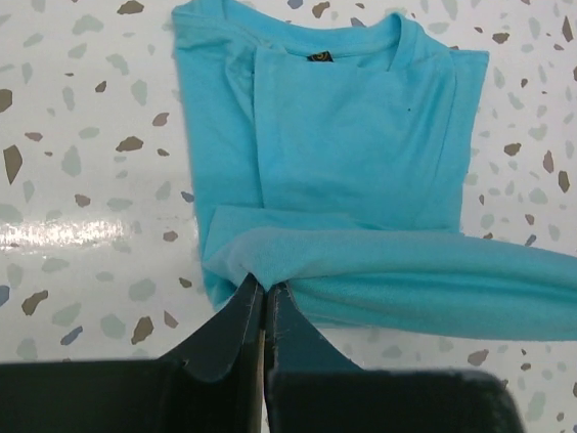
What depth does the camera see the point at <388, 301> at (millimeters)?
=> 163
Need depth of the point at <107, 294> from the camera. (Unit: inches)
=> 11.0
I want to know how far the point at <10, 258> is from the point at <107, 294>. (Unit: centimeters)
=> 6.8
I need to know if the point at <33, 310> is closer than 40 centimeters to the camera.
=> yes
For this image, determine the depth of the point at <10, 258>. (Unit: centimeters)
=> 26.8
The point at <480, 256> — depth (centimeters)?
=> 17.2
